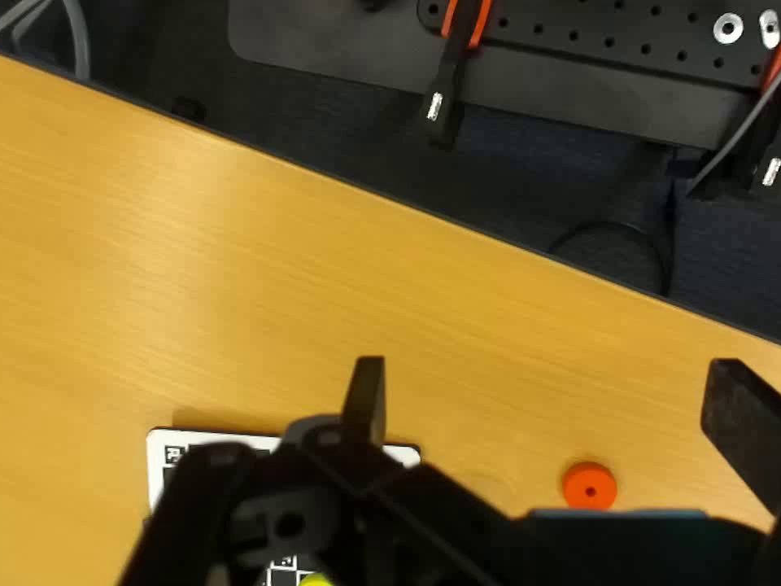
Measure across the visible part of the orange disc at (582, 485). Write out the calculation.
Real size ≈ 3.8 cm
Endpoints: (560, 485), (617, 485)
Apparent size = 617 - 560 = 57 px
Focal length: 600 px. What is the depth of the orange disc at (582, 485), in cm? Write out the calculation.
Distance from the camera = focal length × real size / apparent size = 600 × 3.8 / 57 = 40.0 cm
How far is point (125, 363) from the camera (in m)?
0.45
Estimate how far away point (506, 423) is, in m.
0.42
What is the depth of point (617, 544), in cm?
9.0
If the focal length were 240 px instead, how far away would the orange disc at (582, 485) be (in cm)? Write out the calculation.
Distance from the camera = focal length × real size / apparent size = 240 × 3.8 / 57 = 16.0 cm
